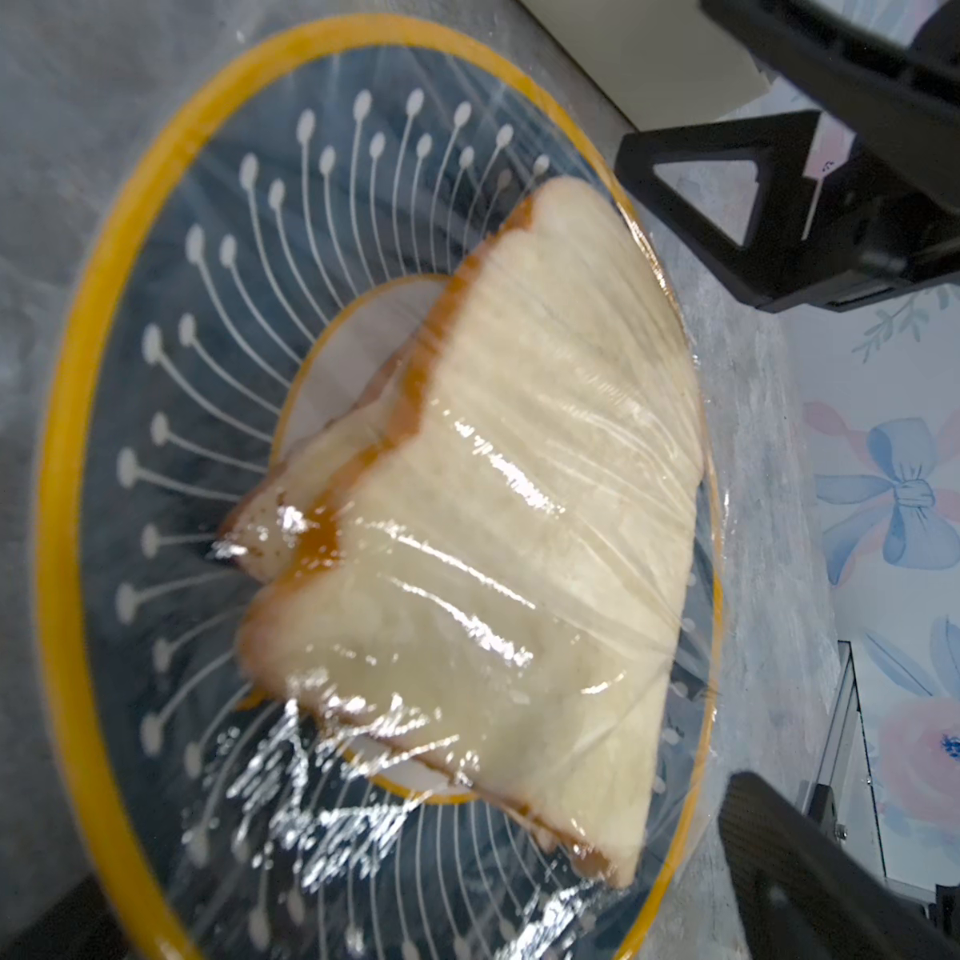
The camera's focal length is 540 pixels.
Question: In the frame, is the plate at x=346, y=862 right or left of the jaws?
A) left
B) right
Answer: A

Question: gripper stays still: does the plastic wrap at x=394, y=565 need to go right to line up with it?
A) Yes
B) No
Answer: A

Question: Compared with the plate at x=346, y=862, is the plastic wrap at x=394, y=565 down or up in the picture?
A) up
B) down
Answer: A

